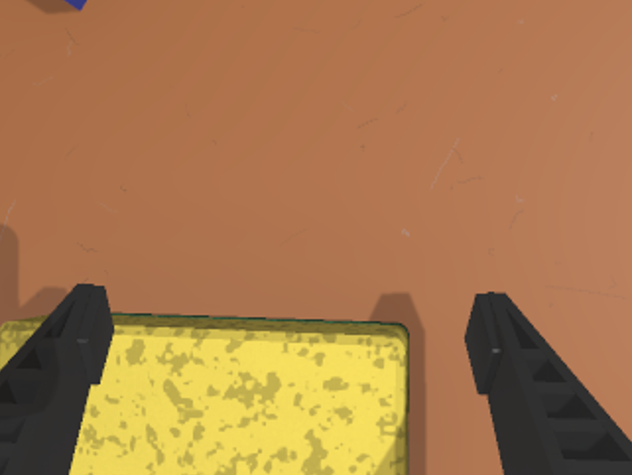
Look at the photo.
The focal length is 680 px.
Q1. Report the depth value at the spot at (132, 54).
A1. ~19.7 centimetres

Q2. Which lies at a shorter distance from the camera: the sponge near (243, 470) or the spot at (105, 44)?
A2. the sponge near (243, 470)

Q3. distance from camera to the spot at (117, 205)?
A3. ~19.7 centimetres

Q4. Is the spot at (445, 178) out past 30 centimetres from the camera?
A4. no

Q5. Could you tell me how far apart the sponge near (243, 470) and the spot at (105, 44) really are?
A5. ~12.7 centimetres

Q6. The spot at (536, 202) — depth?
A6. ~17.8 centimetres

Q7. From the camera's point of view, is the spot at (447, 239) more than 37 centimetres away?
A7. no

